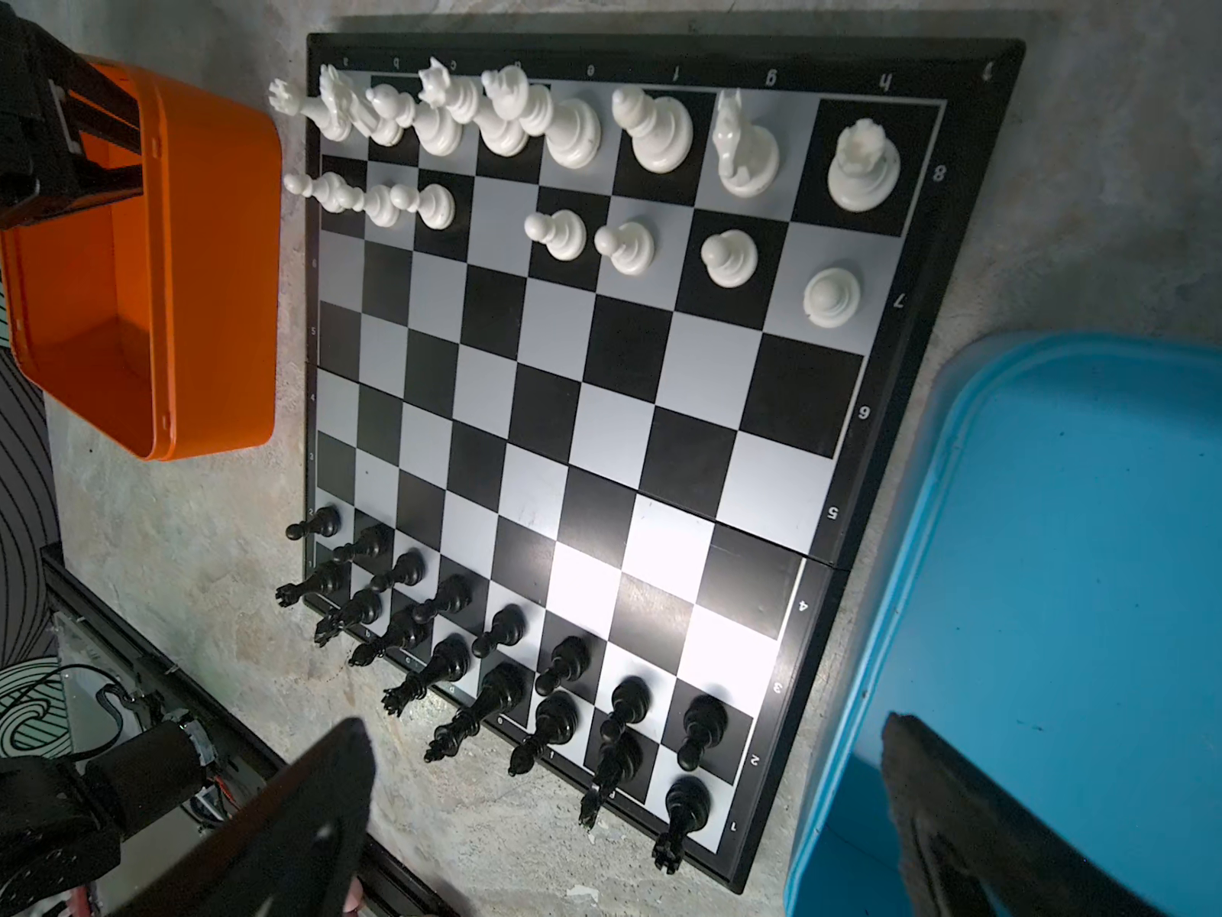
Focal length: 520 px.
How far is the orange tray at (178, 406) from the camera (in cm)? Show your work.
Physical size ≈ 18.5 cm
Edges: (133, 453), (144, 70)
Apparent size = √((144 - 133)² + (453 - 70)²) = 383 px
Depth = focal length · physical size / apparent size = 520 · 18.5 / 383 = 25.1 cm
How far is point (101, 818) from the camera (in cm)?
35.9
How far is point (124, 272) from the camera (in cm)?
37.1
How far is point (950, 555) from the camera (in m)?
0.166
